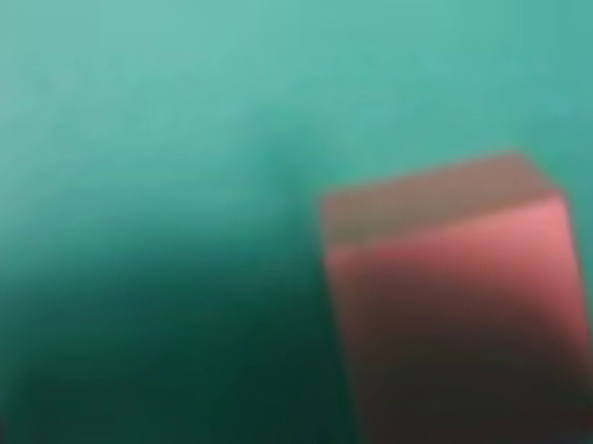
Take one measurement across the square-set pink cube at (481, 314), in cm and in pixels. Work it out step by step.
True span ≈ 3.0 cm
Edges: (342, 345), (583, 293)
Span in pixels = √((583 - 342)² + (345 - 293)²) = 247 px
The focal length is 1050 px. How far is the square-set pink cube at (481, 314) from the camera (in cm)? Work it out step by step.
Distance from the camera = focal length · true span / span in pixels = 1050 · 3.0 / 247 = 12.8 cm
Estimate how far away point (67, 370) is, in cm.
15.0
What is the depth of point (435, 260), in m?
0.12
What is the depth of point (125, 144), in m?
0.15
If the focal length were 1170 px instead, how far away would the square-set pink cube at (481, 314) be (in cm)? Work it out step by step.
Distance from the camera = focal length · true span / span in pixels = 1170 · 3.0 / 247 = 14.2 cm
